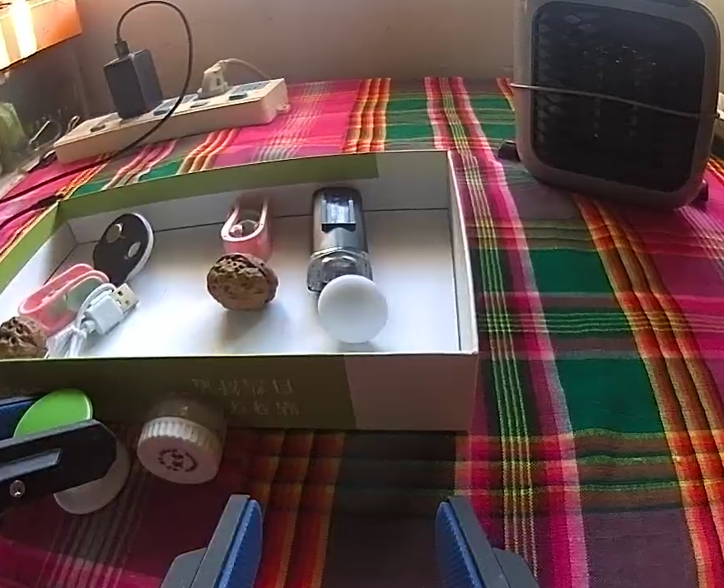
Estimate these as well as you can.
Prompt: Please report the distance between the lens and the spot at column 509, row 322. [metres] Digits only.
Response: 0.198

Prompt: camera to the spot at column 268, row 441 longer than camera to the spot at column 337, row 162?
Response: no

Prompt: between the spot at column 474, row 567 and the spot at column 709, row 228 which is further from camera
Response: spot at column 709, row 228

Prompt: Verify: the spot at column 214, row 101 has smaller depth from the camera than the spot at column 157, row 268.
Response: no

